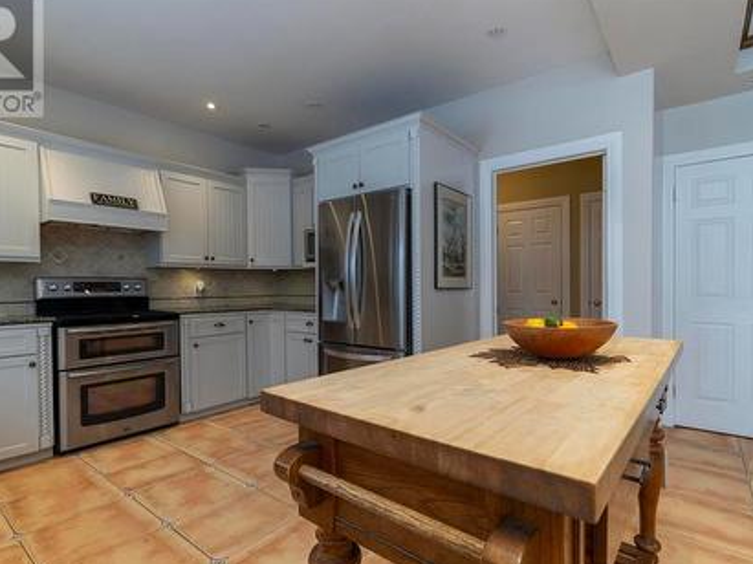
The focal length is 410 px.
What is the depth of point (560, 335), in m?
1.139
